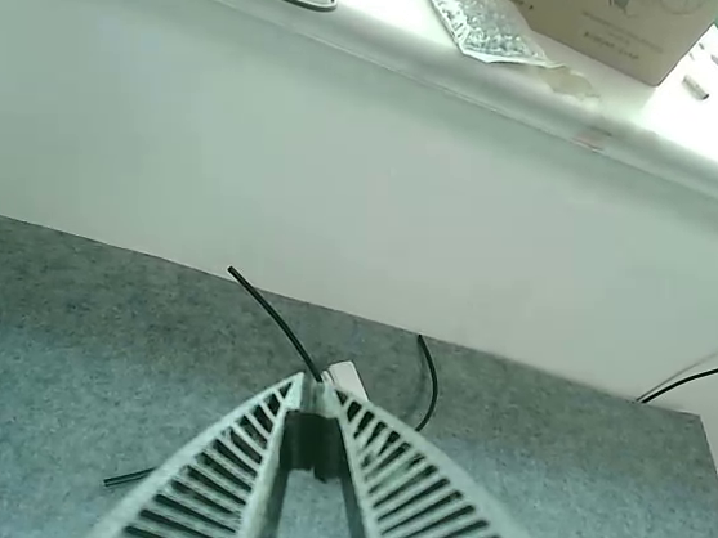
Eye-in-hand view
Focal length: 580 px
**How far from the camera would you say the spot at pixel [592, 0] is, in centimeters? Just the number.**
35.0

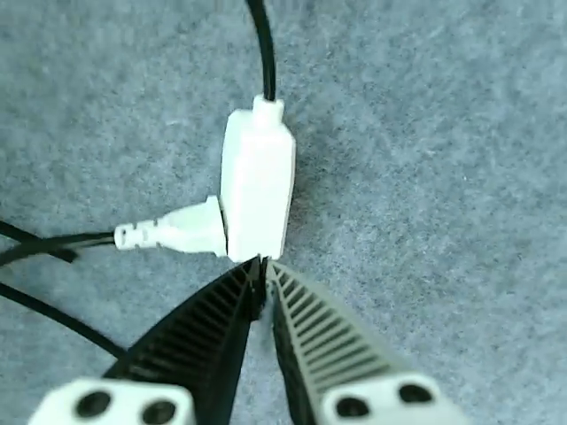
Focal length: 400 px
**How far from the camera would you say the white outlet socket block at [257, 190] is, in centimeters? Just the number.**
13.7

